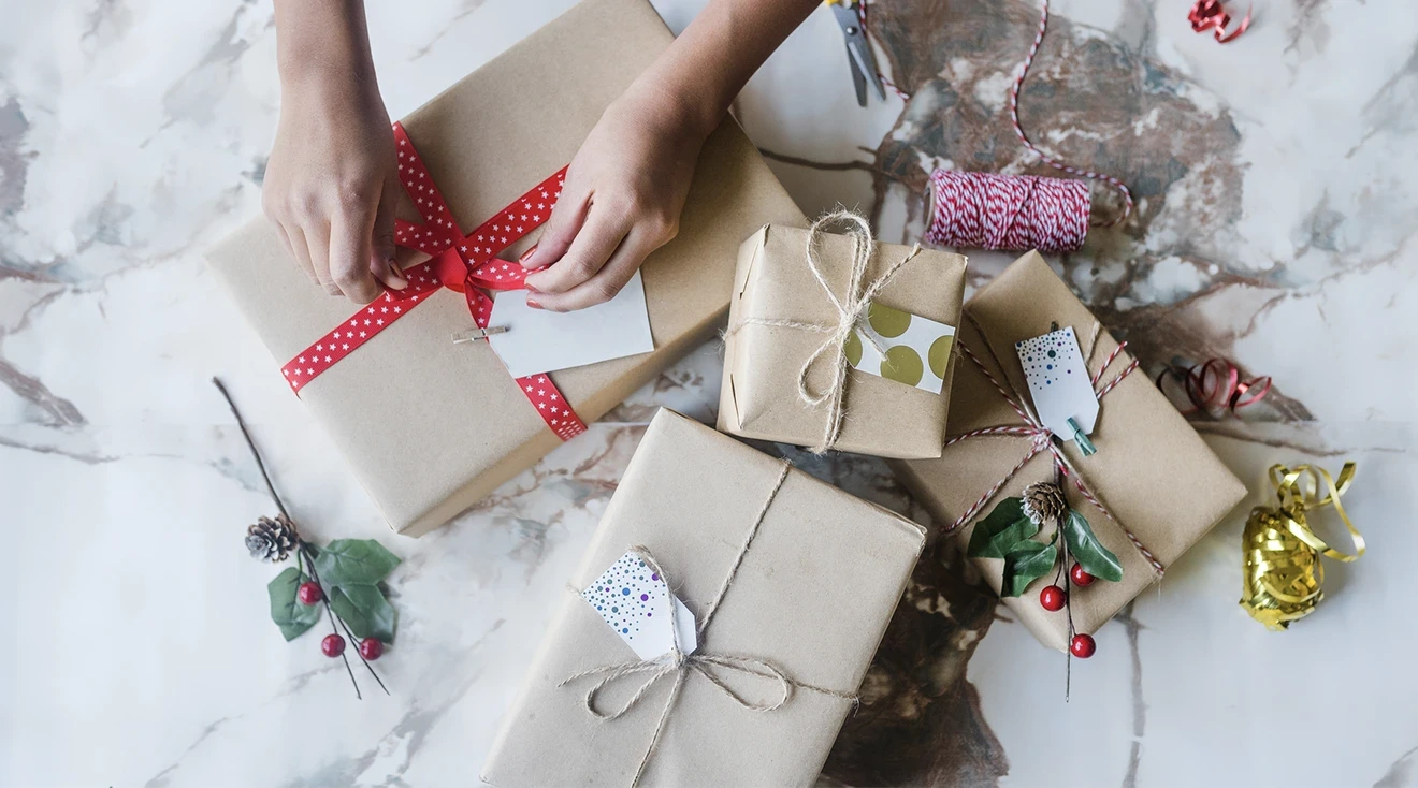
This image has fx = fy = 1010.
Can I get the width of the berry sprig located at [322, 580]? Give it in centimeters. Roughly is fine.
About 8 cm
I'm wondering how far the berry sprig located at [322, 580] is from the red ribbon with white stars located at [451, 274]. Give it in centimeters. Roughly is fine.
About 24 cm
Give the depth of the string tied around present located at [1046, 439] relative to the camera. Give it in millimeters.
About 605 mm
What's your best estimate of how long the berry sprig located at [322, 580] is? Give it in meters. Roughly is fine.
About 0.24 m
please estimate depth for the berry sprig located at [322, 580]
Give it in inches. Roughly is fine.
About 26 in
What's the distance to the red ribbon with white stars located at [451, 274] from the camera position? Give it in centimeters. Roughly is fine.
About 58 cm
